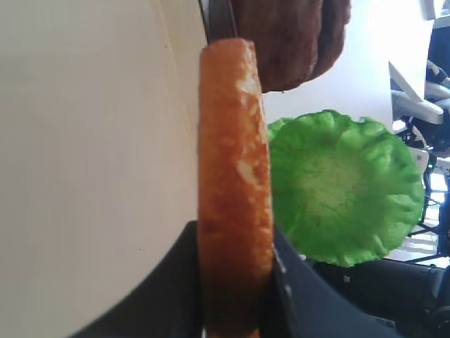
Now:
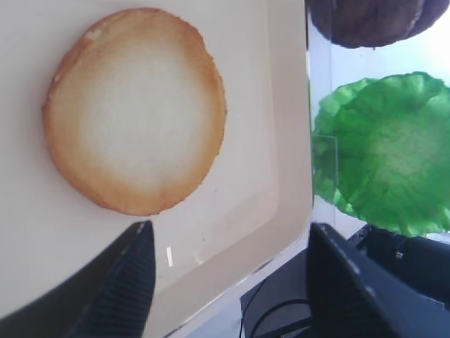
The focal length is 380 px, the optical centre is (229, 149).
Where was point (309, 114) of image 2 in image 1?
hidden
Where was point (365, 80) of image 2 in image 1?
[282, 120]
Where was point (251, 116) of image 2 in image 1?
[172, 170]
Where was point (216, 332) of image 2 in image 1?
out of view
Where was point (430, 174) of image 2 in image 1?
[355, 203]
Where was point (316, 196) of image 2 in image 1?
hidden
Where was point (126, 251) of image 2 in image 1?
on the gripper
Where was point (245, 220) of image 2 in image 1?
hidden
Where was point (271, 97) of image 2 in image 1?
[192, 148]
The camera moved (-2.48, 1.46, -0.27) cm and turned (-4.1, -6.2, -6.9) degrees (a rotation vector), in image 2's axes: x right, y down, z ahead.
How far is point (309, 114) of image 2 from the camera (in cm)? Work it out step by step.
In image 1: hidden, so can't triangulate
Estimated depth ≈ 25.6 cm
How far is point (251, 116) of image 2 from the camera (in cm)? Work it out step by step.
In image 1: (172, 170)
Lens distortion: small
Corrected for the turn = (172, 170) rotated by (4.1, 6.2, 6.9) degrees = (213, 138)
Parallax in x = 213 − 251 = -38 px
Pixels from centre = 213 − 229 = -16 px
Depth = (focal length × move right − pixels from centre × move ahead) / parallax = (380 × (-2.48) − (-16) × (-0.27)) / (-38) = (-942.4 − 4.32) / (-38) = -946.72 / (-38) = 24.9 cm
